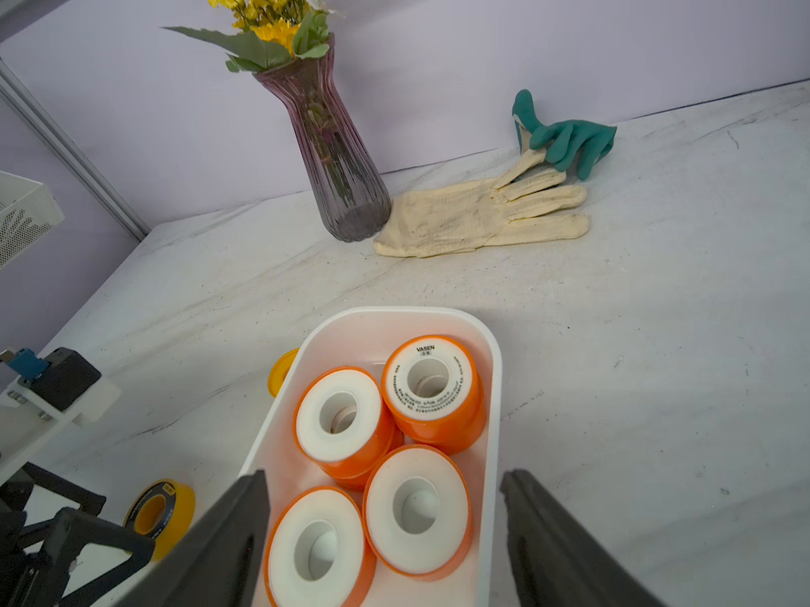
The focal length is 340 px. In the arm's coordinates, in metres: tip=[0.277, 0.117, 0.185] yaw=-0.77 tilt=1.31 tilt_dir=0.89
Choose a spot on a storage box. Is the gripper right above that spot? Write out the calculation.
Storage box: at (394, 312)
Where the gripper would land: (472, 602)
Offset right in the image ≈ -0.023 m
Offset up in the image ≈ 0.170 m
Image right, in the arm's axes = (cos(yaw), sin(yaw)) = (cos(-0.77), sin(-0.77)) = (0.718, -0.696)
Image up, in the arm's axes = (-sin(yaw), cos(yaw)) = (0.696, 0.718)
Move = offset right × image right + offset up × image up = -0.023 × (0.718, -0.696) + 0.170 × (0.696, 0.718) = (0.102, 0.138) m
Goal = tip + move = (0.277, 0.117) + (0.102, 0.138) = (0.379, 0.255) m
Distance to move = √(0.102² + 0.138²) = 0.172 m
Lined up (within 0.02 m)? 0.172 ≥ 0.02, so no
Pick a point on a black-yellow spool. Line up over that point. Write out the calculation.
Black-yellow spool: at (159, 512)
Where the gripper would land: (472, 602)
Offset right in the image ≈ -0.256 m
Offset up in the image ≈ 0.065 m
Image right, in the arm's axes = (cos(yaw), sin(yaw)) = (cos(-0.77), sin(-0.77)) = (0.718, -0.696)
Image up, in the arm's axes = (-sin(yaw), cos(yaw)) = (0.696, 0.718)
Move = offset right × image right + offset up × image up = -0.256 × (0.718, -0.696) + 0.065 × (0.696, 0.718) = (-0.139, 0.225) m
Goal = tip + move = (0.277, 0.117) + (-0.139, 0.225) = (0.138, 0.342) m
Distance to move = √((-0.139)² + 0.225²) = 0.264 m
Lined up before moving (within 0.02 m)? 0.264 ≥ 0.02, so no
